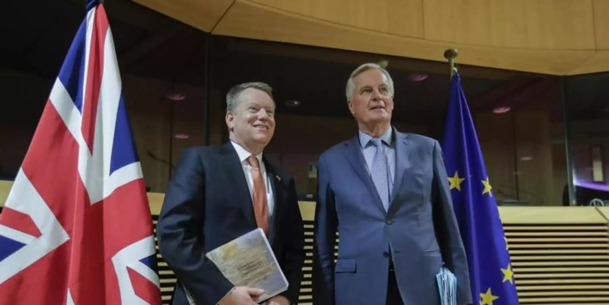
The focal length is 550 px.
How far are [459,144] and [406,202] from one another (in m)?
1.15

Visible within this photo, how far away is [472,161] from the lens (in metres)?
2.97

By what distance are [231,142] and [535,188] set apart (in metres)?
2.75

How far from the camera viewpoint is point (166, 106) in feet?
10.1

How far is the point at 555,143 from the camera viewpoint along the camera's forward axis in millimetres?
4070

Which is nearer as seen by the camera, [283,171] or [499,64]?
[283,171]

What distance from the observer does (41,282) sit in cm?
171

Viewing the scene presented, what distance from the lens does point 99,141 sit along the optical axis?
1.90m

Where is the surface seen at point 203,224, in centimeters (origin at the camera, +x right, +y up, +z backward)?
(-34, -25, -188)

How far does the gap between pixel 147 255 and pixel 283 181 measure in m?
0.58

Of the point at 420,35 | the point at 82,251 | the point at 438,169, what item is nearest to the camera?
the point at 82,251

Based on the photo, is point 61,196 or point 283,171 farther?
point 283,171

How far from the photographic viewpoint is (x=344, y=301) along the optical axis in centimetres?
191

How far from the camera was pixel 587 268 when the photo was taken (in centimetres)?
345

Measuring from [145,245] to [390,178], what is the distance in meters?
0.89

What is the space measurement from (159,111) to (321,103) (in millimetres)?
1064

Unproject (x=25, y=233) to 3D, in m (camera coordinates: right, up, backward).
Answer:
(-0.87, -0.25, -1.72)

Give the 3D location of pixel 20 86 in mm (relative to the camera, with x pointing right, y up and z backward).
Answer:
(-1270, 295, -2475)

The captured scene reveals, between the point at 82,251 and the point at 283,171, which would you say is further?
the point at 283,171

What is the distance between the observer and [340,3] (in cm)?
320

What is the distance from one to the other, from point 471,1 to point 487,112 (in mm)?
868

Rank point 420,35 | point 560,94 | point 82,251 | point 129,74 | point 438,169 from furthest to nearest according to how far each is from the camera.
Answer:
point 560,94
point 420,35
point 129,74
point 438,169
point 82,251

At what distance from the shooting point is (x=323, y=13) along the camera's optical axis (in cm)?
314
